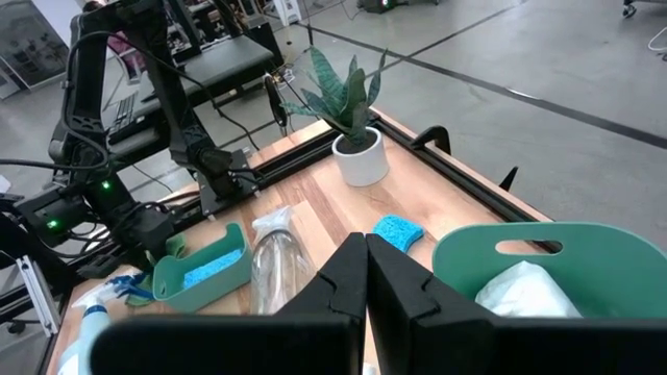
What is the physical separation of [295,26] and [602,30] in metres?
4.259

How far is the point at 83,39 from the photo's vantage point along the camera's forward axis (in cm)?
47.6

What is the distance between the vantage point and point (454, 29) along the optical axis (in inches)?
141.14

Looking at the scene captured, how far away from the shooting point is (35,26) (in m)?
4.653

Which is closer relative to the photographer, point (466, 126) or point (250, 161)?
point (250, 161)

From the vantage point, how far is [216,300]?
1.764 feet

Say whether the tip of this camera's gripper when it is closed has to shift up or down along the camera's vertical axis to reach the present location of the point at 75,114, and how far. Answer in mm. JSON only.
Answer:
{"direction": "up", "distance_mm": 128}

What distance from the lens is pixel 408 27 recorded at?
4069mm

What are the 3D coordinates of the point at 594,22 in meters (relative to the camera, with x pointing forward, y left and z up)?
(2.775, -2.158, 1.380)

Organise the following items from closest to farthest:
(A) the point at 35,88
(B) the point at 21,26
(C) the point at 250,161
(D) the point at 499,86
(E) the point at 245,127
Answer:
1. (C) the point at 250,161
2. (D) the point at 499,86
3. (E) the point at 245,127
4. (B) the point at 21,26
5. (A) the point at 35,88

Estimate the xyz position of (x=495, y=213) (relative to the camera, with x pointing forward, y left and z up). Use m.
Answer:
(0.504, -0.242, -0.035)

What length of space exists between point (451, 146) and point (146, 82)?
169.6 centimetres

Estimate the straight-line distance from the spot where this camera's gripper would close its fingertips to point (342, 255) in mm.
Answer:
24

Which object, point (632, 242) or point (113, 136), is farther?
point (113, 136)

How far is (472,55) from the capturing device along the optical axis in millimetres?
3006

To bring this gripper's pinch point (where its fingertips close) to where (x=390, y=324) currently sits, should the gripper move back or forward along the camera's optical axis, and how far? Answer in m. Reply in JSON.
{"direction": "back", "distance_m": 0.035}

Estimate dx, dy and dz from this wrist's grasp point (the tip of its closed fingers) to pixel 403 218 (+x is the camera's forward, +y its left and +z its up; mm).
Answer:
(446, -105, -29)

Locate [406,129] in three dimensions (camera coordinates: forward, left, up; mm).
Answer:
(728, -158, 128)

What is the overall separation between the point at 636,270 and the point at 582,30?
130.06 inches

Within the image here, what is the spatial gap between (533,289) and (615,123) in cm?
208.8

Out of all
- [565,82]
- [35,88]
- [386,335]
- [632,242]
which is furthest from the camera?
[35,88]

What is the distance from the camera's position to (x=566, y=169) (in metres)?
1.708

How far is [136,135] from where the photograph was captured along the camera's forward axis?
1.080 metres

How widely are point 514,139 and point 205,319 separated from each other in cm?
227.3

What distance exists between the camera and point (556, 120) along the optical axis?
6.615ft

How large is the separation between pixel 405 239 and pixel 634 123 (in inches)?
80.52

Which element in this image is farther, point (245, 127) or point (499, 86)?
point (245, 127)
